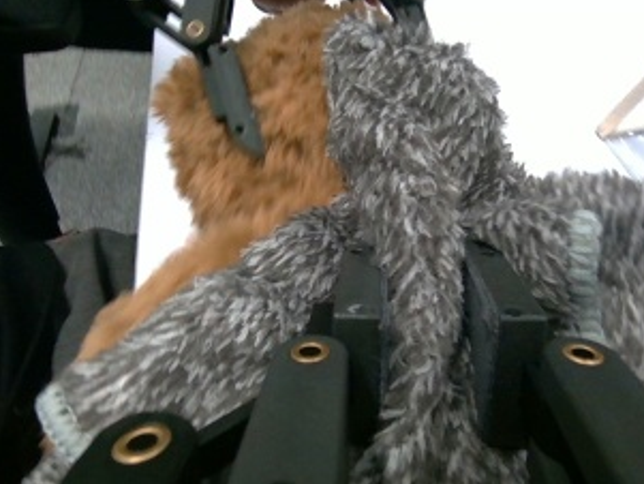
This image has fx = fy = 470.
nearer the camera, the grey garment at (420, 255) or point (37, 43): The grey garment at (420, 255)
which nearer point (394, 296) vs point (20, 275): Point (394, 296)
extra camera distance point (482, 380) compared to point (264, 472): 2.7 centimetres
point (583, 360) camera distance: 6.3 centimetres
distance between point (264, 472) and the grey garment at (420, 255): 4.8 centimetres
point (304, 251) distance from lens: 10.1 centimetres
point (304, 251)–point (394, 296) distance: 2.5 centimetres
